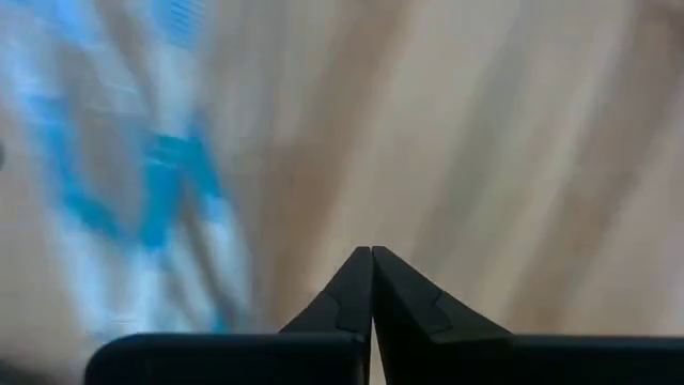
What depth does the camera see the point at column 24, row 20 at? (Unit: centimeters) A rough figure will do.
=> Roughly 16 cm
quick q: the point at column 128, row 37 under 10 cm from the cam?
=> Nope
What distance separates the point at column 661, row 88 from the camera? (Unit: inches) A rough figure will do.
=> Roughly 6 in
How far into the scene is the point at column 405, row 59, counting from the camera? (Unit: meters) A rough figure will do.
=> Roughly 0.16 m
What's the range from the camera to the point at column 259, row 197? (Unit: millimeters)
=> Roughly 174 mm
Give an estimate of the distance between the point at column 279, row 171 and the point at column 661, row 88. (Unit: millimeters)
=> Roughly 183 mm
